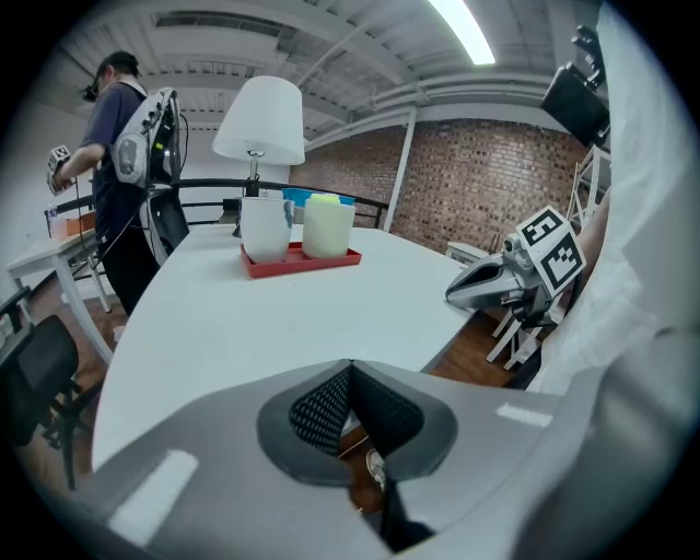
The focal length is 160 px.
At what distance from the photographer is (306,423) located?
54 mm

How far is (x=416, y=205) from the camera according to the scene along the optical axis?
2.221 m

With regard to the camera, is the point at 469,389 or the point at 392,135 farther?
the point at 392,135

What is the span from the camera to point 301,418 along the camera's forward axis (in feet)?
0.171

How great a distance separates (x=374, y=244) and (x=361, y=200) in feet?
6.344

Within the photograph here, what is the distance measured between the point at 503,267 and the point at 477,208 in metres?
2.078

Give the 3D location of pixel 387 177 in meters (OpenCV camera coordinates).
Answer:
(0.637, -1.763, 2.545)

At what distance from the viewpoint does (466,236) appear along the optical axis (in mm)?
1762

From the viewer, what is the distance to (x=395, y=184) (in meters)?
2.312

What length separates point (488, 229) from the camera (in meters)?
1.541

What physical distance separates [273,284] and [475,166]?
2.461 meters

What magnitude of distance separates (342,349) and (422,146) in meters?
2.897

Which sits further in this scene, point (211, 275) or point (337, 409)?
point (211, 275)

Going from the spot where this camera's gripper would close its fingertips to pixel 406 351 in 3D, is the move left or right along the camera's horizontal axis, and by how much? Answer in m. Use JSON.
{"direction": "right", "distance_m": 0.042}

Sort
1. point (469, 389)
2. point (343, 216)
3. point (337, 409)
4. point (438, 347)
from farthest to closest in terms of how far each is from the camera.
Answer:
point (343, 216), point (438, 347), point (337, 409), point (469, 389)

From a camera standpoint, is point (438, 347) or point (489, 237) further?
point (489, 237)

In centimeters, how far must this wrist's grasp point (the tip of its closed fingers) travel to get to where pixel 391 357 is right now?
3.5

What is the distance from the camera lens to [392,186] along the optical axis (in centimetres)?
251.5

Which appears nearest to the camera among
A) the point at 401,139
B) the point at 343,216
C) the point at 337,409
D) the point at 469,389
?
the point at 469,389

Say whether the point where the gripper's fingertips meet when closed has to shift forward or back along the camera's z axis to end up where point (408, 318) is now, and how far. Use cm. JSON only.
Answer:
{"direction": "forward", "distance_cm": 7.5}

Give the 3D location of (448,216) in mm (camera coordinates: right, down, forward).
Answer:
(1275, -834, 1887)

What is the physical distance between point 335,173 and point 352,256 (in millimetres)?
4231

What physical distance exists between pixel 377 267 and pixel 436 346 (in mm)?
200

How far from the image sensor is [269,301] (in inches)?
6.50

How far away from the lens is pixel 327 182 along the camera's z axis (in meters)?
3.911

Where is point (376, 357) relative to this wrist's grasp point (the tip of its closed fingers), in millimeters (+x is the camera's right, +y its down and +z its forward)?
(13, 10, 17)

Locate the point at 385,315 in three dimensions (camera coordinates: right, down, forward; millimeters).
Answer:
(40, 40, 184)
